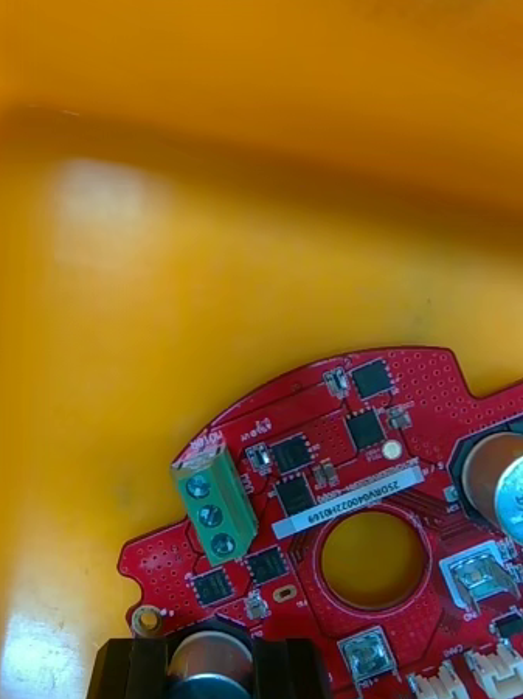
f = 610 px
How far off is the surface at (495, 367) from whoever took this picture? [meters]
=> About 0.114 meters.
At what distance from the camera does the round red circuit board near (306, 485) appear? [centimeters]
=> About 11.3 centimeters.
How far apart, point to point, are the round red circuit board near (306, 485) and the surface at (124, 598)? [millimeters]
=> About 41 millimeters.
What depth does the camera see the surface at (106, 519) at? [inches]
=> About 4.4 inches.
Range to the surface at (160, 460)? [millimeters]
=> About 110 millimeters.
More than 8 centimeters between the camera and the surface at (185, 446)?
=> Yes.
